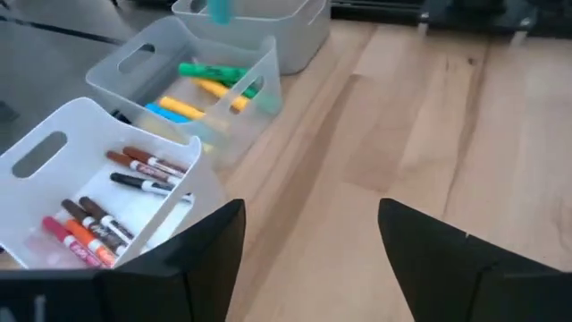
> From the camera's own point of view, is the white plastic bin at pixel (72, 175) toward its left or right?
left
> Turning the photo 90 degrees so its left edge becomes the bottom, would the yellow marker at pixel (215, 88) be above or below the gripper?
below
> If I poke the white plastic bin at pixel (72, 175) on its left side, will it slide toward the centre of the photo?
yes
